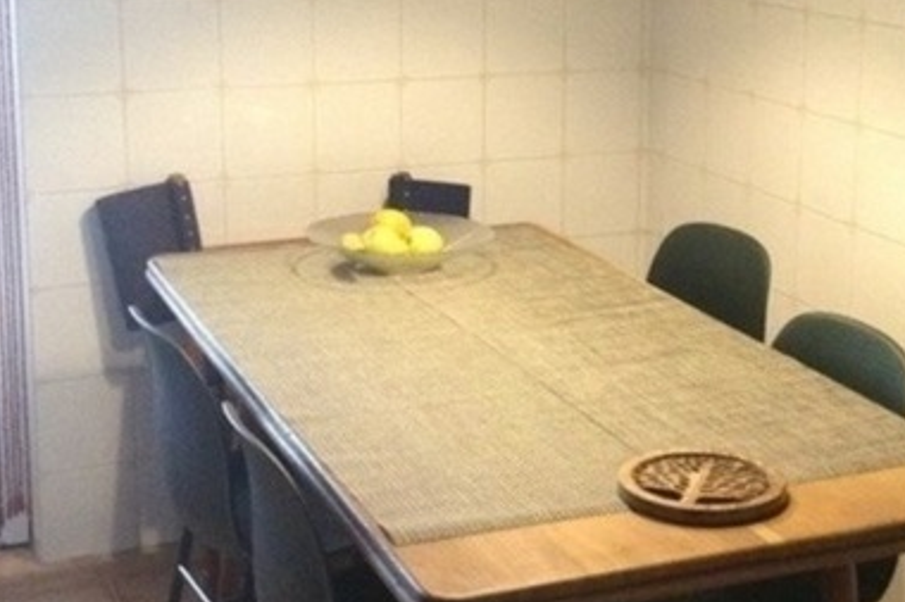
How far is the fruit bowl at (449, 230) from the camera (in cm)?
314.9
